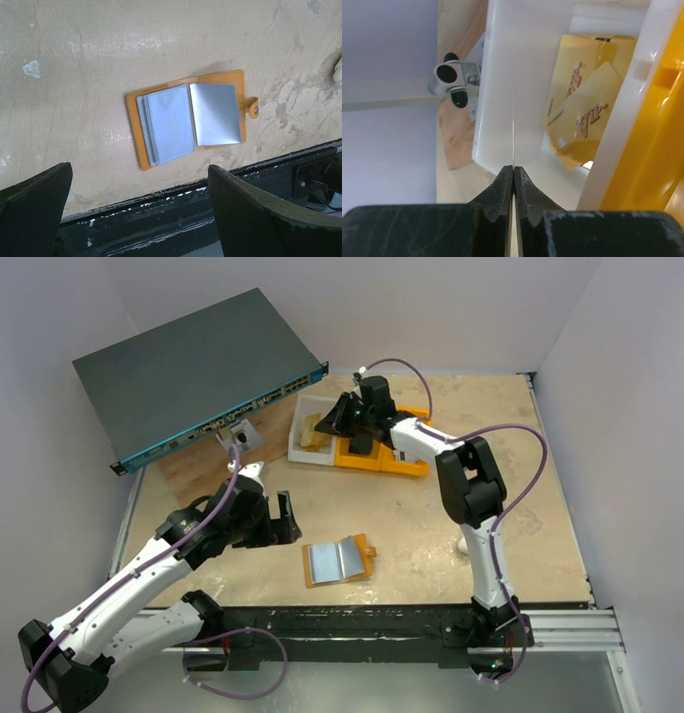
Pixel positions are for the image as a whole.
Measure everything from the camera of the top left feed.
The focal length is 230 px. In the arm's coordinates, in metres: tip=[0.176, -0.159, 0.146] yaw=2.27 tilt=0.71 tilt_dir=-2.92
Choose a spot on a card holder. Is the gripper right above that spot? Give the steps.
Card holder: at (188, 120)
Where the gripper would land: (100, 126)
Error right in the image: about 0.113 m
Error up in the image: about 0.001 m
Image right, in the arm's axes = (cos(yaw), sin(yaw)) = (cos(2.27), sin(2.27)) = (-0.644, 0.765)
Image up, in the arm's axes = (-sin(yaw), cos(yaw)) = (-0.765, -0.644)
Move = error right * image right + error up * image up = 0.113 * (-0.644, 0.765) + 0.001 * (-0.765, -0.644) = (-0.074, 0.086) m
Goal = tip + move = (0.176, -0.159) + (-0.074, 0.086) = (0.102, -0.073) m
Distance to move = sqrt((-0.074)^2 + 0.086^2) = 0.113 m
Lined up (within 0.02 m)? 0.113 >= 0.02, so no
